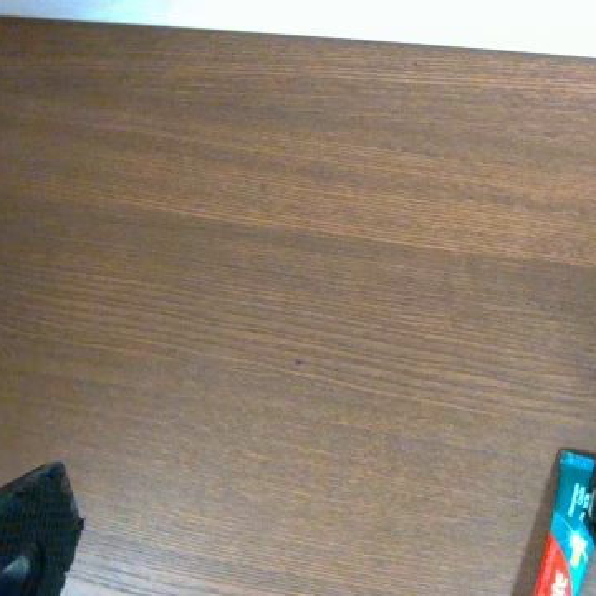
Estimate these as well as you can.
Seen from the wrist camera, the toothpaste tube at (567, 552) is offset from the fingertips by 5.4 in right.
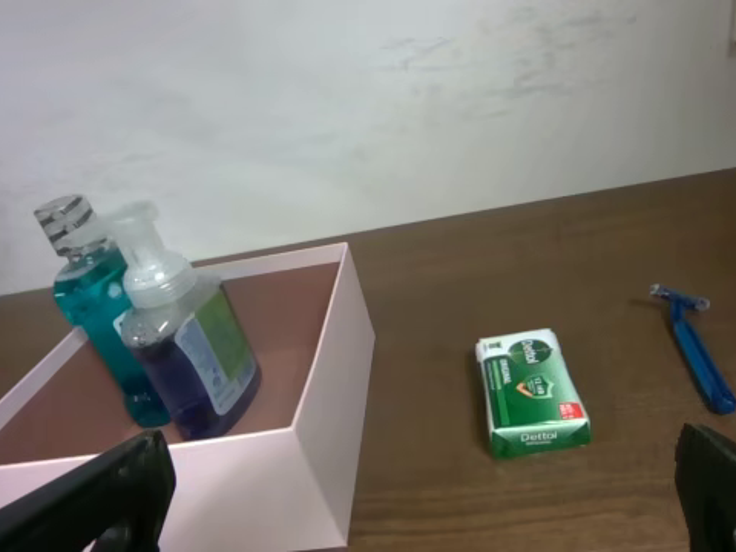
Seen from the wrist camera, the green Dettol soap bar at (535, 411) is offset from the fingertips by 2.8 in right.
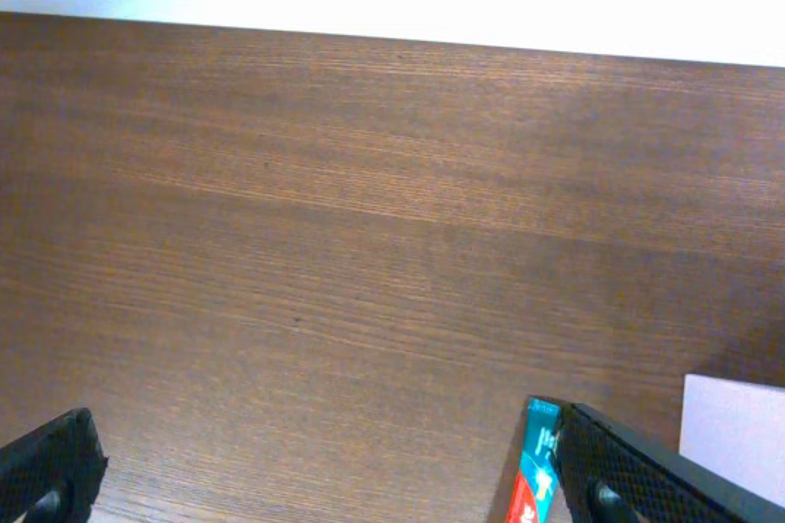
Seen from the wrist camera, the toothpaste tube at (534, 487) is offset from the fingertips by 5.4 in right.
